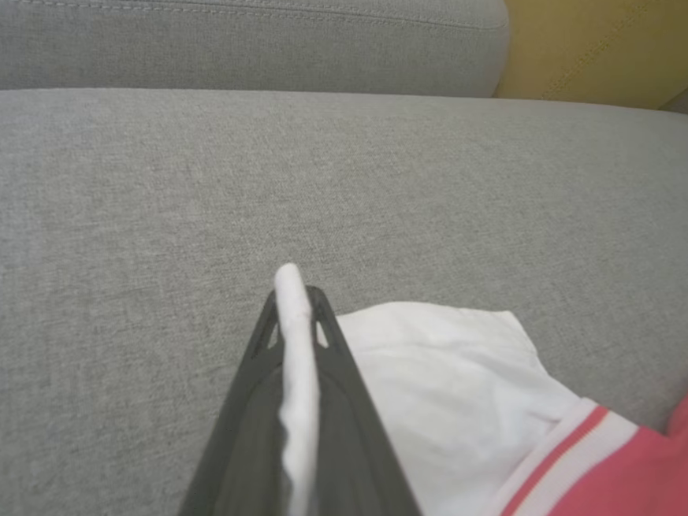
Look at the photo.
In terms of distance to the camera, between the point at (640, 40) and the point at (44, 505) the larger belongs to the point at (640, 40).
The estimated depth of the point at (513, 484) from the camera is 12 centimetres.
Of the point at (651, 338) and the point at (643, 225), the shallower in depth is the point at (651, 338).
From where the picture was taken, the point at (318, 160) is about 17 centimetres away.
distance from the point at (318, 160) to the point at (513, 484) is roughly 14 centimetres
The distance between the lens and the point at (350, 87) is 35 centimetres.
